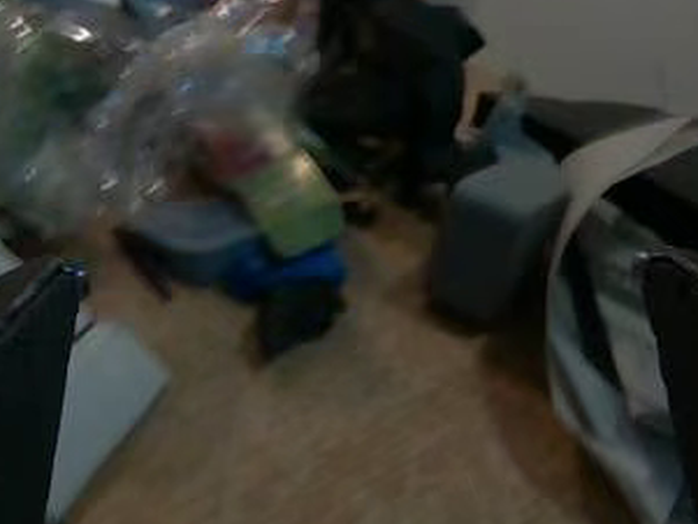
**Is the point at (233, 75) more remote from the camera than the point at (311, 488)? Yes or no?**
yes

**Is the point at (297, 444) located more distant from the camera compared to the point at (451, 147)? Yes or no?**
no

**At what distance from the camera does the point at (91, 156) appear in inches?**
10.4 inches

**The point at (504, 172) is how far from the camera in inches?**
13.4 inches

